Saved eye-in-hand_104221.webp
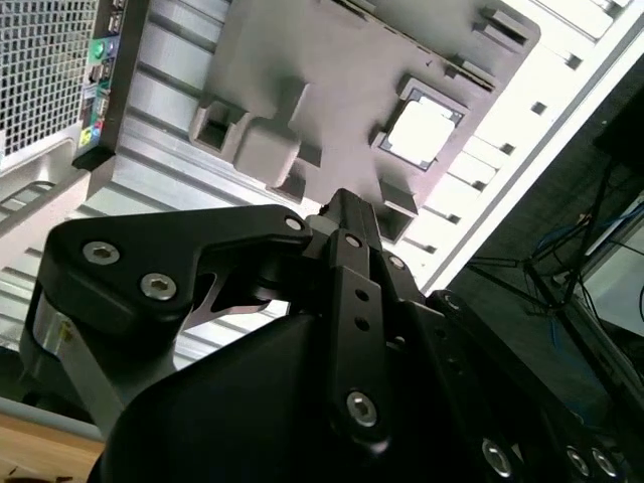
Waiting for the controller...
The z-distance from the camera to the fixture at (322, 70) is 31.5 centimeters.
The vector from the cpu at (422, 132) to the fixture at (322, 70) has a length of 9.3 centimeters.
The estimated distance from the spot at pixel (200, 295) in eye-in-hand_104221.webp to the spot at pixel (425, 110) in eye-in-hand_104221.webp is 26.7 centimeters.
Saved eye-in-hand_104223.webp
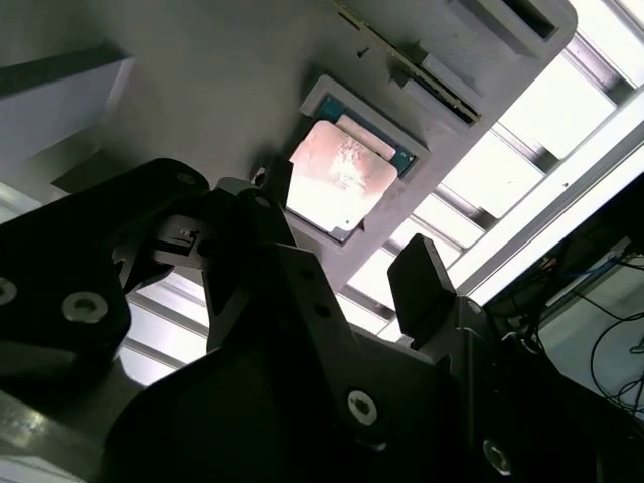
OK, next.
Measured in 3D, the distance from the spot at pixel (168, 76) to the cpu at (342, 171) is 8.4 centimeters.
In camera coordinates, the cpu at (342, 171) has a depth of 17.1 centimeters.
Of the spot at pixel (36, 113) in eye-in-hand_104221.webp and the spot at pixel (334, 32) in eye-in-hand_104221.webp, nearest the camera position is the spot at pixel (36, 113) in eye-in-hand_104221.webp.
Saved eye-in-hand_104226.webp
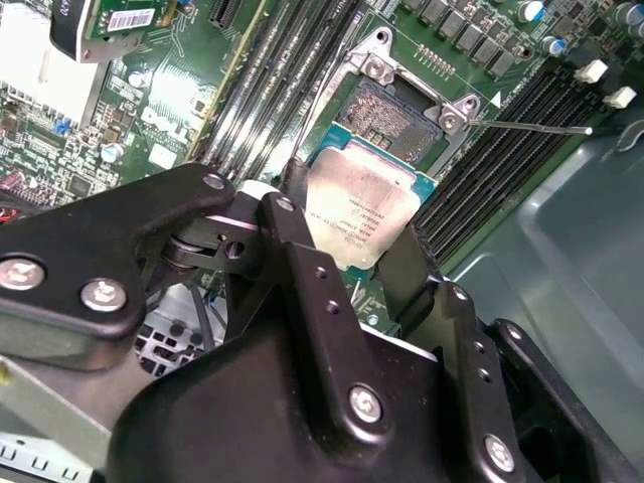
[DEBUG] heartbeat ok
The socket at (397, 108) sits 20.3 centimeters from the camera.
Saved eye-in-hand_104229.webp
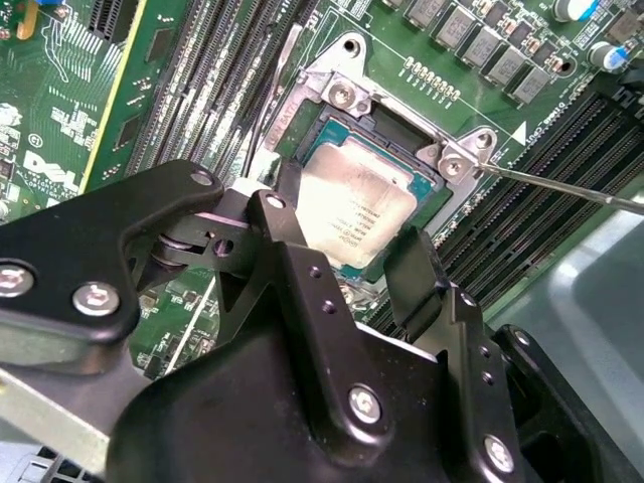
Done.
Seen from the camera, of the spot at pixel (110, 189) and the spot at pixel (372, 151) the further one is the spot at pixel (372, 151).
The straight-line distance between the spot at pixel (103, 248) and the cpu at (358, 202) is 9.3 centimeters.
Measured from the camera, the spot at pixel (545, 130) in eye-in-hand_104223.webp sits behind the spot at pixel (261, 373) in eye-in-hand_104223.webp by 11.0 centimeters.
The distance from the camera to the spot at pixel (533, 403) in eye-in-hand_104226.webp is 10.0 centimeters.
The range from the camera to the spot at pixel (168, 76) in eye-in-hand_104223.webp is 16.7 centimeters.
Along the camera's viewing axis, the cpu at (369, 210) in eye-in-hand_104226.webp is 15.1 centimeters out.
